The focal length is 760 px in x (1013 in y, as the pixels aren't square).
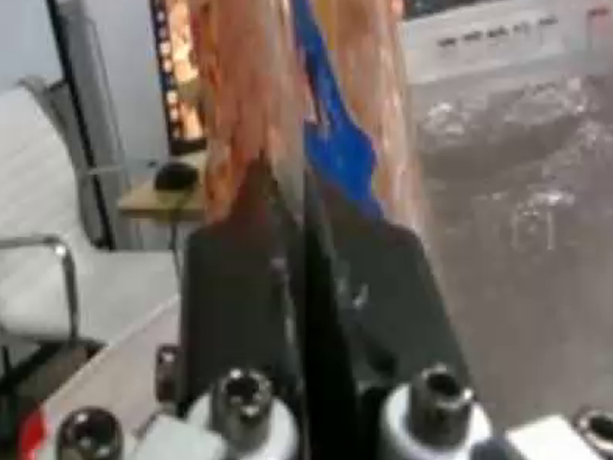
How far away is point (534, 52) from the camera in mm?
380

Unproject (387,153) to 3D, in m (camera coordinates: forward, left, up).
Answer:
(0.168, -0.017, 0.013)

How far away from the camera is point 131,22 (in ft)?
10.989

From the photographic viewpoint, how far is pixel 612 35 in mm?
369

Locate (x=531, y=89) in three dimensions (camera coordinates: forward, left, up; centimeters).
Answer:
(38.1, -10.7, 5.1)

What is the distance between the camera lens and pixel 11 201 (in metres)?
2.321

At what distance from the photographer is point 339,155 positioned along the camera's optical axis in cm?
15.1

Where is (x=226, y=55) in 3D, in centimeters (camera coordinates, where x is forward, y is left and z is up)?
(14.5, 1.6, 2.5)

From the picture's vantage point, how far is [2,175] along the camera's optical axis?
2312 millimetres

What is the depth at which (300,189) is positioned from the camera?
0.134 meters

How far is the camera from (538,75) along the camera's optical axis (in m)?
0.380

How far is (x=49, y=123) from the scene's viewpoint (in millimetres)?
2566
